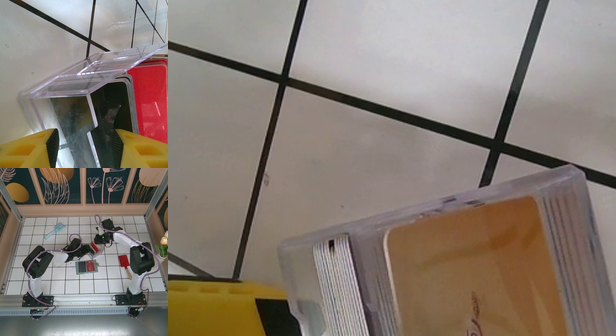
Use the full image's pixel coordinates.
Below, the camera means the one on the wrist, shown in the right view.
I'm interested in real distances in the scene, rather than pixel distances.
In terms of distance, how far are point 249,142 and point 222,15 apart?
6.1 cm

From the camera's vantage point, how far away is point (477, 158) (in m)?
0.18

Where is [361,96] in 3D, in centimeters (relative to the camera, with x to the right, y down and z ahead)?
(-1.2, -2.8, 19.9)

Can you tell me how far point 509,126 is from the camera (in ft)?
0.56

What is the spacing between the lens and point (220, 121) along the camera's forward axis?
0.763ft

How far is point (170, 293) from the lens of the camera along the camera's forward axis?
0.567 ft

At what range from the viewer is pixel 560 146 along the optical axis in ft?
0.54

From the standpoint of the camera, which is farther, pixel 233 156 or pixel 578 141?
pixel 233 156

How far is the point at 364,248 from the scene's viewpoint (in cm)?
13.5

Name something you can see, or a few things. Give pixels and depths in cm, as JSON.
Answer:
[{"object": "tan-orange plastic card", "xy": [486, 268], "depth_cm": 11.3}]

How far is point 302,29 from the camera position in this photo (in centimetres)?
21.3

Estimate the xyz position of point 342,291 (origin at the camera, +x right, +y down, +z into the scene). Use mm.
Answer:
(-14, 35, 136)

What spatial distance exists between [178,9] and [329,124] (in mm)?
105

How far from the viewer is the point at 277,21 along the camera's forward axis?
0.22 meters

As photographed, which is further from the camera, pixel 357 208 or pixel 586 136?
pixel 357 208

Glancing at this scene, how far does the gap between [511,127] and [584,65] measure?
0.03m

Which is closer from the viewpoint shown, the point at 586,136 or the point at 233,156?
the point at 586,136

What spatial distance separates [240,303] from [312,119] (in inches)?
3.15
